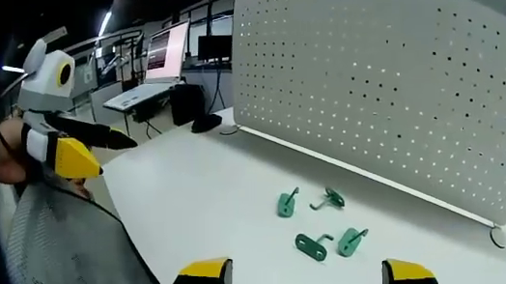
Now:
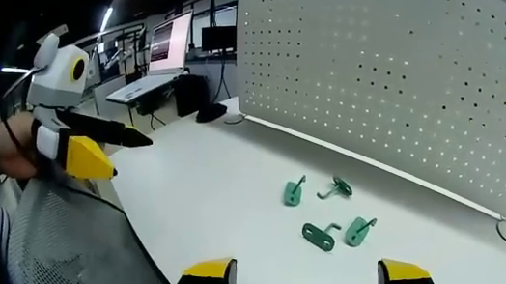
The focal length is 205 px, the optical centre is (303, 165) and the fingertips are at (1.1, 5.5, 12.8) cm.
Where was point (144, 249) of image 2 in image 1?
[139, 256]
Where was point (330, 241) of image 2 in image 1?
[323, 251]
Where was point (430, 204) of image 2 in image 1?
[422, 214]
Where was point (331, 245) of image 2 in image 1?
[324, 256]
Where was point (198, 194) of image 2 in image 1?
[193, 204]
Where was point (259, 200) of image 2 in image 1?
[252, 211]
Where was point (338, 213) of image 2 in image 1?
[330, 223]
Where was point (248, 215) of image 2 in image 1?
[242, 226]
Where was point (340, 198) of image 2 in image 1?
[333, 209]
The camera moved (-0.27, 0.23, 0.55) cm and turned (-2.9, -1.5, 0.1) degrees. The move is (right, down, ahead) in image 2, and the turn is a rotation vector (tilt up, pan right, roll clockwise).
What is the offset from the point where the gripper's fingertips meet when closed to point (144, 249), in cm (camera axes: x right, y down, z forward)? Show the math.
In image 1: (139, 256)
Lens distortion: too large to triangulate
Depth ≈ 19.9 cm
Right of the camera ≈ -21.9 cm
Down from the camera ≈ 11.5 cm
Offset = (right, down, depth) - fingertips = (-21.9, 11.5, 19.9) - (1.1, 5.5, 12.8) = (-23.0, 6.0, 7.1) cm
If I closed now, would that point be between the fingertips? no
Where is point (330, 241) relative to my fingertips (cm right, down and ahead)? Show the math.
In image 1: (323, 251)
Lens distortion: small
Without the rotation = (323, 251) rotated by (2.9, 1.5, -0.1) degrees = (328, 239)
Shift in x = 328 - 330 = -2 px, too small to triangulate
Depth ≈ 22.4 cm
Right of the camera ≈ 3.1 cm
Down from the camera ≈ 8.7 cm
Offset = (right, down, depth) - fingertips = (3.1, 8.7, 22.4) - (1.1, 5.5, 12.8) = (2.0, 3.2, 9.6) cm
If I closed now, would that point be between the fingertips? no
